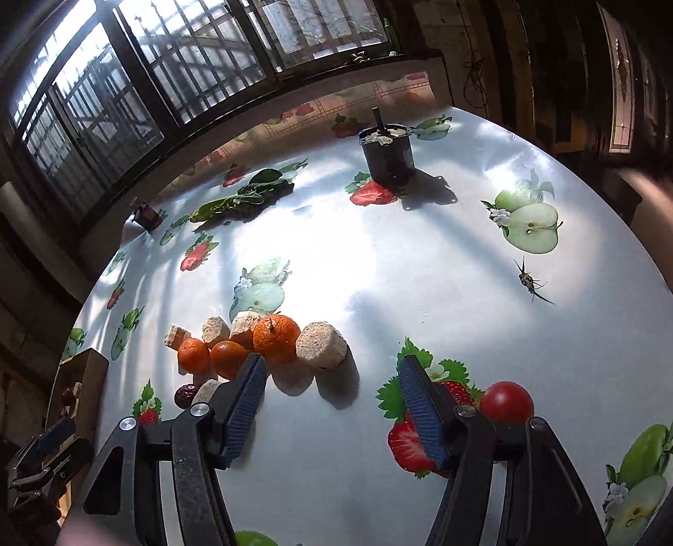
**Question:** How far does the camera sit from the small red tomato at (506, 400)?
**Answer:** Around 9.9 centimeters.

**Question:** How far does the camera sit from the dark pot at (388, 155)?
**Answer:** Around 26.9 centimeters.

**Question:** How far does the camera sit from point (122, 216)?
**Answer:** Around 119.4 centimeters.

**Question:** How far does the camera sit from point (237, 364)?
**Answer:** Around 17.1 centimeters.

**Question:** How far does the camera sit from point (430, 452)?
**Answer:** Around 6.8 centimeters.

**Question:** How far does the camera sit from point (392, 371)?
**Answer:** Around 15.3 centimeters.

